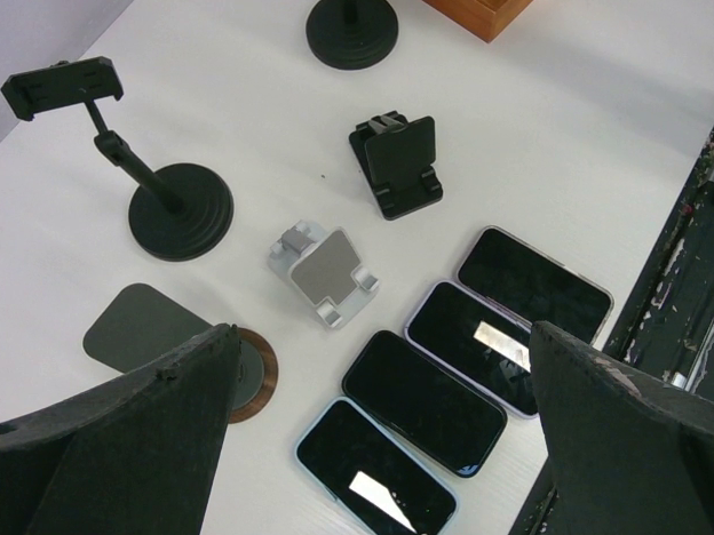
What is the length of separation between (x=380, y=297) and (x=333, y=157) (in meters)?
0.172

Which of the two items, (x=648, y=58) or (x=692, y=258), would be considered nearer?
(x=692, y=258)

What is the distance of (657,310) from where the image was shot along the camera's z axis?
0.474 m

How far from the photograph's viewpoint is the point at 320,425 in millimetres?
465

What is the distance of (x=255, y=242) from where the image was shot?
0.538 metres

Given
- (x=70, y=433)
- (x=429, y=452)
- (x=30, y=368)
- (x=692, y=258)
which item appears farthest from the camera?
(x=30, y=368)

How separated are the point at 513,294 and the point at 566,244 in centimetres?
8.4

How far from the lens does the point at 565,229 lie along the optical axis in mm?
507

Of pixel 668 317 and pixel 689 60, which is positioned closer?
pixel 668 317

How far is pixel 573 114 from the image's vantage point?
54.7 cm

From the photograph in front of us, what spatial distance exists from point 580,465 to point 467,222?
1.414 ft

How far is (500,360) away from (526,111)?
0.287m

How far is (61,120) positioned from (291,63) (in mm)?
283

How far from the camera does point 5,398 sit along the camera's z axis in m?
0.514

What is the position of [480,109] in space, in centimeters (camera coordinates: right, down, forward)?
(14.2, -18.2, 56.0)

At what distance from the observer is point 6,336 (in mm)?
534

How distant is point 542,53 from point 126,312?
526 millimetres

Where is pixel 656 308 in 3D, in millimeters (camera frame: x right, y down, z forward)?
(300, 41, 474)

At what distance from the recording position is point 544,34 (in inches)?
22.90

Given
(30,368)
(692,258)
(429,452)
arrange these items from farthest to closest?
(30,368) → (692,258) → (429,452)

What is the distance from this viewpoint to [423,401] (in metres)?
0.463

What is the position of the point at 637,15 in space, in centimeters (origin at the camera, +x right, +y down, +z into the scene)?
(34.3, -30.8, 57.9)

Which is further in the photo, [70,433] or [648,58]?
[648,58]
